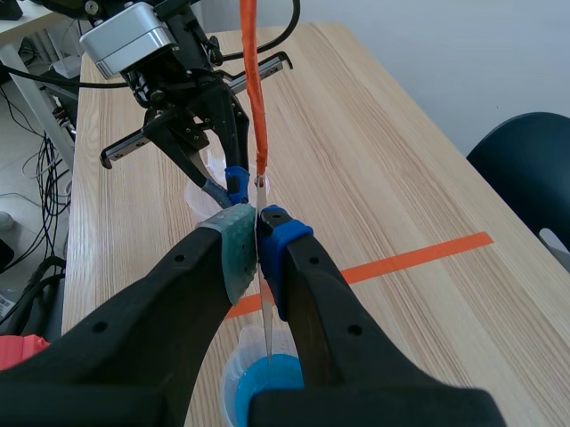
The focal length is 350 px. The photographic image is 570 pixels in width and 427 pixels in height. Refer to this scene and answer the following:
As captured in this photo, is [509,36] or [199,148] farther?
[509,36]

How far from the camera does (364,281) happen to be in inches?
16.60

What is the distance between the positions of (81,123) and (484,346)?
0.671 meters

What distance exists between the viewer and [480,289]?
0.420 m

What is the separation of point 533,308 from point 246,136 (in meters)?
0.389

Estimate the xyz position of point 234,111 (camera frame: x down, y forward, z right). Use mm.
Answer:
(-76, 266, -43)

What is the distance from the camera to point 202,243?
3.68 inches

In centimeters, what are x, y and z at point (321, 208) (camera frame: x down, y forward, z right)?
(-0.4, 48.7, 4.2)

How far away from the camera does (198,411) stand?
0.332 metres

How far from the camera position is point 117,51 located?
213 mm

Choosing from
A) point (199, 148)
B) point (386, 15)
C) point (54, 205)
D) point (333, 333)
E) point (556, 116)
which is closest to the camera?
point (333, 333)

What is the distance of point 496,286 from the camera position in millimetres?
422

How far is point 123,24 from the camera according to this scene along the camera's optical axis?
209mm

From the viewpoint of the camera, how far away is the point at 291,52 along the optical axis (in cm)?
74.2

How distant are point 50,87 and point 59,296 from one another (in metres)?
0.777

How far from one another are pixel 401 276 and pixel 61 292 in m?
0.594

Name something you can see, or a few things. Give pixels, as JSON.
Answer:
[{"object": "blue beaker", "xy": [272, 379]}]

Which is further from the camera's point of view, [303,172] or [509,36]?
[509,36]
